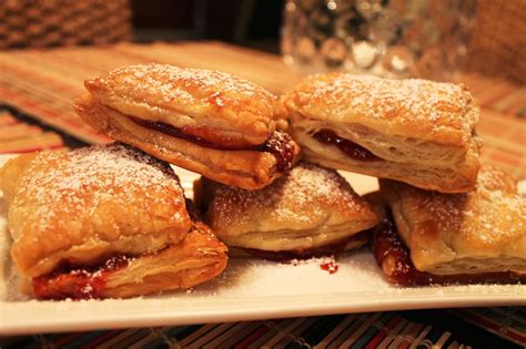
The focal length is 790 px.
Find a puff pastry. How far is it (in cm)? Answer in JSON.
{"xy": [193, 122], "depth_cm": 27.8}
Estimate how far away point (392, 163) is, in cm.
29.9
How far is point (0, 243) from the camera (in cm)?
27.1
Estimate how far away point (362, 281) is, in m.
0.29
